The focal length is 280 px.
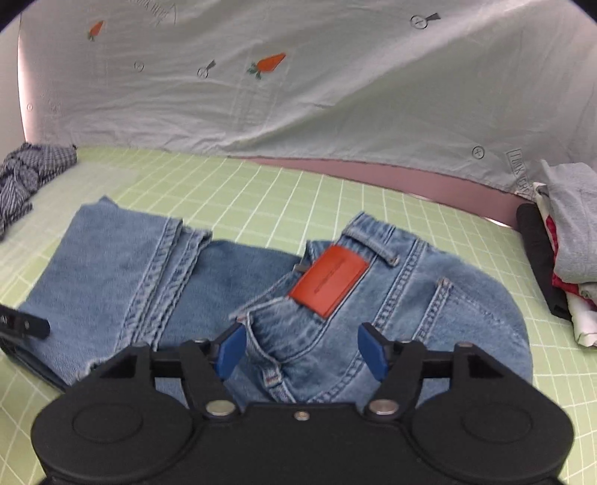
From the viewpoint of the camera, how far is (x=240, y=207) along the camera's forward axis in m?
0.405

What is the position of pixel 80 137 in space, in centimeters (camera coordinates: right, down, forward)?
(-65.6, -35.8, 55.8)

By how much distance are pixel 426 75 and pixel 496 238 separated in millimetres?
339

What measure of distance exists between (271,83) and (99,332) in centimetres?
48.3

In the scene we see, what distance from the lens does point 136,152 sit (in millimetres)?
543

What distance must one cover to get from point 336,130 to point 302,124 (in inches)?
2.58

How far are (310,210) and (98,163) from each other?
0.519 meters

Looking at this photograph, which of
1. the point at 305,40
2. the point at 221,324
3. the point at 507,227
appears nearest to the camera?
the point at 221,324

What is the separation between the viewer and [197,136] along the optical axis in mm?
533

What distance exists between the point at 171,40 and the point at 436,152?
1.984 ft

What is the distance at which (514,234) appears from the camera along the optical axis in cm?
49.1

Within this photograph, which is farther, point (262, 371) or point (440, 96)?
point (440, 96)

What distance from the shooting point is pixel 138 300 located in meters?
0.226

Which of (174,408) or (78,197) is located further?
(78,197)

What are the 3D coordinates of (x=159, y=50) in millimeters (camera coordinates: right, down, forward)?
(-317, -458, 418)

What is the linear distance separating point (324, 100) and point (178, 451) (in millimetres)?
525

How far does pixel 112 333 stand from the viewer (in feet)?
0.664

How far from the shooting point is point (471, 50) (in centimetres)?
31.3

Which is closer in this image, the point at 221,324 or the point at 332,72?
the point at 221,324

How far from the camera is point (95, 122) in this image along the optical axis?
0.541 meters

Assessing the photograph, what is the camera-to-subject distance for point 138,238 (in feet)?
0.883

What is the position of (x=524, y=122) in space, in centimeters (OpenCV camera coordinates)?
(44.8, -27.9, 38.2)

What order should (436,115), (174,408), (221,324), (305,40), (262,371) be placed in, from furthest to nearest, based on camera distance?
(436,115), (305,40), (221,324), (262,371), (174,408)
